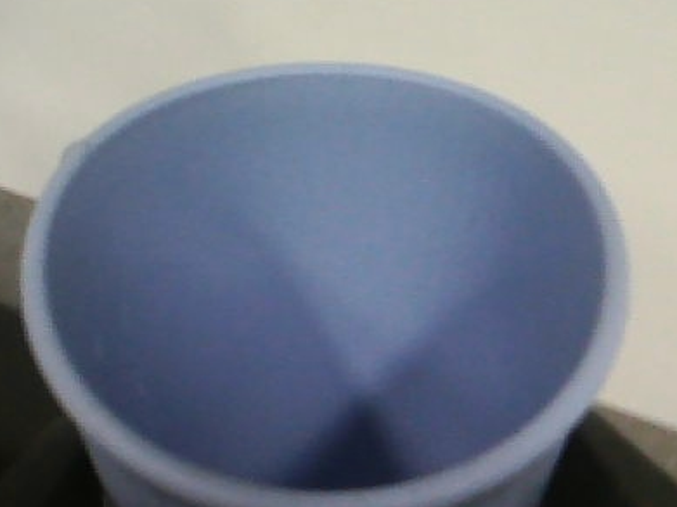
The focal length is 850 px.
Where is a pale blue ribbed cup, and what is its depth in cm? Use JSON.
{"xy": [321, 300], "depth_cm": 15.9}
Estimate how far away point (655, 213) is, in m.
0.44
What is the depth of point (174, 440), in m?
0.15
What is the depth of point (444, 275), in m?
0.15
